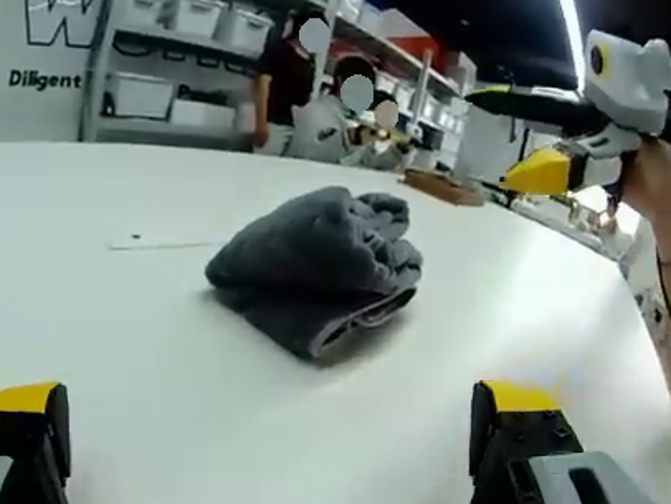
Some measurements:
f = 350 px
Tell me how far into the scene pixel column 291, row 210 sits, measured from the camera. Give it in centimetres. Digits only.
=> 24.0
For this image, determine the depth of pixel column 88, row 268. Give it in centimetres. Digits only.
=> 23.4
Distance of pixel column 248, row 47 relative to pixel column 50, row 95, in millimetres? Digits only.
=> 1404
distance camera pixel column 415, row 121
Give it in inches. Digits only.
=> 144.8
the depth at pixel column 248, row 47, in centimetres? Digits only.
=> 194.2
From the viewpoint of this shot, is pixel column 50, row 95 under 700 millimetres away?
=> No
